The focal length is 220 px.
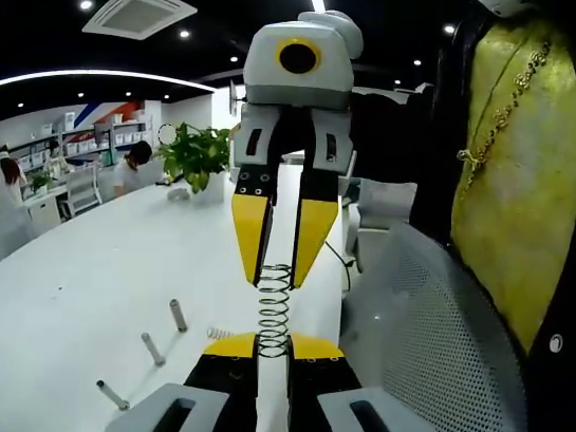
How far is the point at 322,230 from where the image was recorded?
0.11 m

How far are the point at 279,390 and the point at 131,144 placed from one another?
20.926 ft

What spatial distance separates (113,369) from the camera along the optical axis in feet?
0.58

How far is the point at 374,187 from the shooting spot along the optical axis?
1.22m

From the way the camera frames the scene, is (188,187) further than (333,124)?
Yes

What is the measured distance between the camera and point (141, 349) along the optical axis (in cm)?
22.6

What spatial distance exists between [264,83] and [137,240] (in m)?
0.61

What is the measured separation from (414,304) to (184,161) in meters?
0.79

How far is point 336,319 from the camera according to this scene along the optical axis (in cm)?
31.7

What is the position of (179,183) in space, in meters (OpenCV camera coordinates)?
(-0.684, -0.217, 1.288)

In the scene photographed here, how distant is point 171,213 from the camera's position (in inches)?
30.04

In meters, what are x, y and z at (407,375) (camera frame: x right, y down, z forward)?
(0.129, 0.163, 0.165)

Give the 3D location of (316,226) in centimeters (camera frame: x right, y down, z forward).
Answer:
(1.5, 0.5, 11.5)

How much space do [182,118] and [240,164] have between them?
6.85 meters

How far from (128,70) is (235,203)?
470.1 centimetres

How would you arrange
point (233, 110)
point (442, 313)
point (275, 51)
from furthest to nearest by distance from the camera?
point (233, 110)
point (442, 313)
point (275, 51)

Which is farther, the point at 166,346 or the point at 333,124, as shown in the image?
the point at 166,346

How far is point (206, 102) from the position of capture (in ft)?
17.78

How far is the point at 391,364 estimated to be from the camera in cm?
19.7

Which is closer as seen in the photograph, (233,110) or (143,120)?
(233,110)

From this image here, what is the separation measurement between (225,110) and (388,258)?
6.11m

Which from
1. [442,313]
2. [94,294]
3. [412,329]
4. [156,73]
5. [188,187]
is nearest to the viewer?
[442,313]

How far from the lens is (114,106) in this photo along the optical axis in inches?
155.17
